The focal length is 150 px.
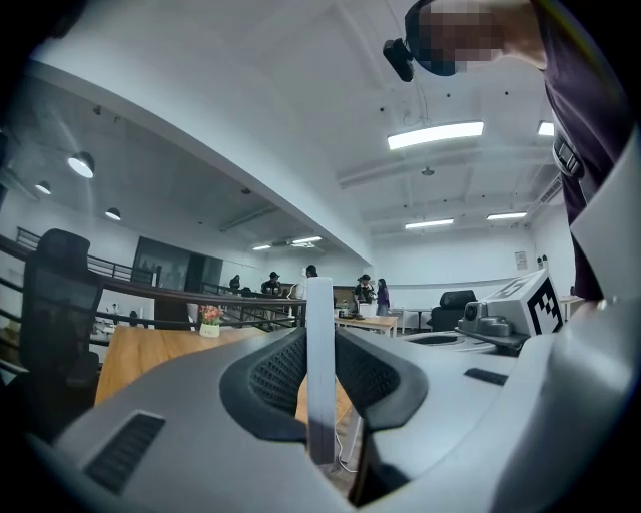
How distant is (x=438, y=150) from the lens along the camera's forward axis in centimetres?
222.1

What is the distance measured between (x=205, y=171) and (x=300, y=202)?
302.5cm

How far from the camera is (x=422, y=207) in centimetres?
404.8

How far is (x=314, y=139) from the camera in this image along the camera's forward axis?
2504 mm

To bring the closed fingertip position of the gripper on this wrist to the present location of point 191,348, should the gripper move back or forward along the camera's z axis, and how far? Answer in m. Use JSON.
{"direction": "forward", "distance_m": 0.475}

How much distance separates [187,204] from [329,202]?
5262 mm

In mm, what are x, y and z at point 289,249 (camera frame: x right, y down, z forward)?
(-1503, -276, 7274)

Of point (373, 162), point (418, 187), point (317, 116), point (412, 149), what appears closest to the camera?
point (317, 116)

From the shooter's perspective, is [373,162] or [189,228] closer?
[373,162]

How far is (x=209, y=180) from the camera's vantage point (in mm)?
3337

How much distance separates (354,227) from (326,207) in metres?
1.533

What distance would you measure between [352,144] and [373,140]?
413 mm

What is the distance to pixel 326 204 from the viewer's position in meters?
2.891

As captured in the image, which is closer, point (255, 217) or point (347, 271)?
point (255, 217)

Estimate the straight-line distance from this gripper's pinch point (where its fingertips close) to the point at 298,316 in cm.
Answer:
222.0

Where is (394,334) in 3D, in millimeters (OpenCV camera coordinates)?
(1379, 1482, 2510)

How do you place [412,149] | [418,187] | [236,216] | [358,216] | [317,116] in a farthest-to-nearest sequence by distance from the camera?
[236,216], [358,216], [418,187], [412,149], [317,116]

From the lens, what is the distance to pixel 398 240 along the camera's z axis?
540.6cm

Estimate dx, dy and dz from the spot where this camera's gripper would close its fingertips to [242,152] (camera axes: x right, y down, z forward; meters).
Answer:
(-0.861, -1.182, 1.256)

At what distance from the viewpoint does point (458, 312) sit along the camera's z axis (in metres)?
1.208

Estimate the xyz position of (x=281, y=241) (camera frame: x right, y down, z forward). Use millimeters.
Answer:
(-1605, -565, 6124)

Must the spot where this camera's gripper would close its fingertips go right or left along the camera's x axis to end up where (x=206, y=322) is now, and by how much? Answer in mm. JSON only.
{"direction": "left", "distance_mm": 753}

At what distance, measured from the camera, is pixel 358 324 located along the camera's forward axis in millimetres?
2127

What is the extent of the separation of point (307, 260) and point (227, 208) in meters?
3.871

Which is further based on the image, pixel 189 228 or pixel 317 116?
pixel 189 228

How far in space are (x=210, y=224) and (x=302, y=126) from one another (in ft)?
19.410

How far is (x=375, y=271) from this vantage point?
558.6 cm
